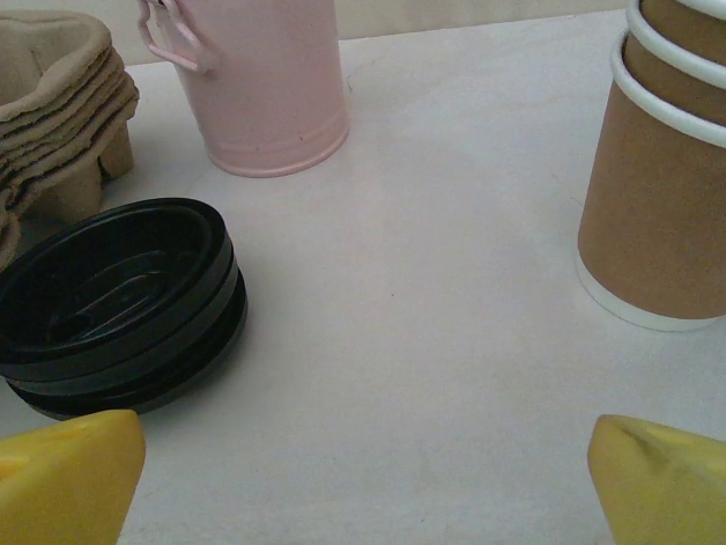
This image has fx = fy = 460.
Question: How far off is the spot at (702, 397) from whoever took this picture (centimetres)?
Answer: About 16.1 cm

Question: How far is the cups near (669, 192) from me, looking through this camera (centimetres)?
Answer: About 13.3 cm

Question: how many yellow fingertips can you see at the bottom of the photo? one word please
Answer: two

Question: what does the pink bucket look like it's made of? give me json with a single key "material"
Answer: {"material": "painted metal"}

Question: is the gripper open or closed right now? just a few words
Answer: open, nothing between the fingers

